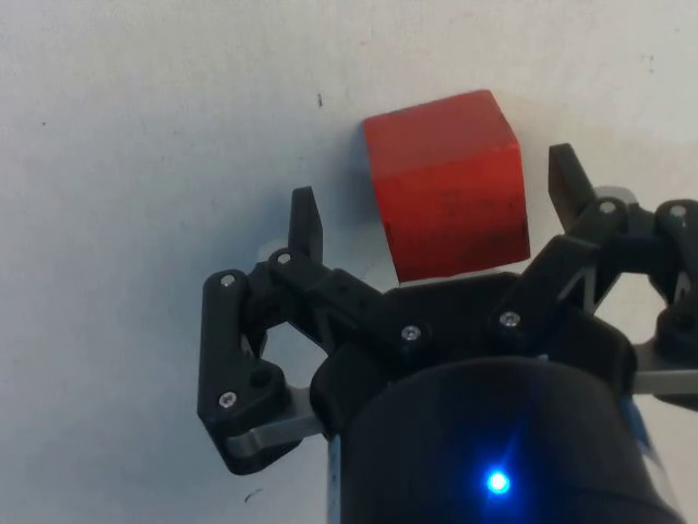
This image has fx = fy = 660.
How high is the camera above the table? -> 246 mm
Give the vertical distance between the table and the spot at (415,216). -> 51 mm
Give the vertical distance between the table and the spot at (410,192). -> 51 mm
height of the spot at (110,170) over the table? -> 0 mm
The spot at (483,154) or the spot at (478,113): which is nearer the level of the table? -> the spot at (478,113)
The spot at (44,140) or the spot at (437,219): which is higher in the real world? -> the spot at (437,219)
